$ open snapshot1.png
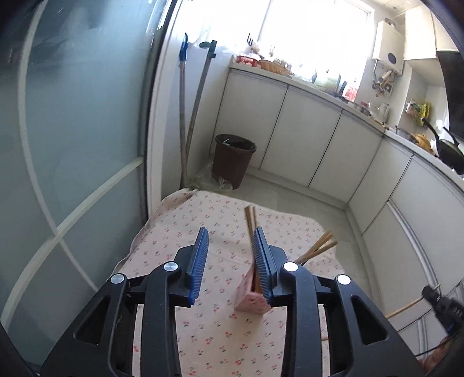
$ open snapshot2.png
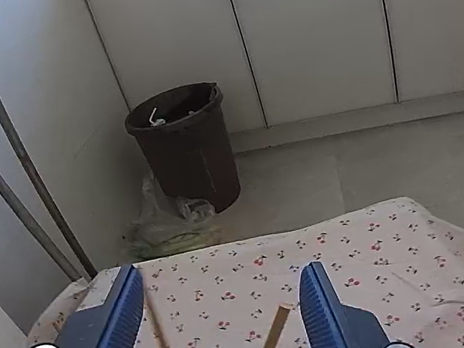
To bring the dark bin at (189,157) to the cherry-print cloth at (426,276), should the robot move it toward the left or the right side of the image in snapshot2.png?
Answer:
right
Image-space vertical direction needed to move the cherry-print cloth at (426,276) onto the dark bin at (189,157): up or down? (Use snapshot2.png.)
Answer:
up
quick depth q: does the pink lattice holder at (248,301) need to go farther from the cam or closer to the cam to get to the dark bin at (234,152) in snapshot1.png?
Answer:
farther
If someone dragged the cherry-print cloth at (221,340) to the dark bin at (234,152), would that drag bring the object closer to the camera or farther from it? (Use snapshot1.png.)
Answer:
farther
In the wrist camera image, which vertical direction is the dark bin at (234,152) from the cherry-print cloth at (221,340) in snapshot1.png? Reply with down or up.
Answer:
up
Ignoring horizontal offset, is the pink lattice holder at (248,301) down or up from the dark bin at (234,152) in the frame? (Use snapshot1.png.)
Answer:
down
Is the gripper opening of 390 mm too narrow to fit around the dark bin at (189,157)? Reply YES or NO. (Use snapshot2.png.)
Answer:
NO
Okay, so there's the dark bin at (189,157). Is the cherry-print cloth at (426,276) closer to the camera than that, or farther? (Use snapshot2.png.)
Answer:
closer
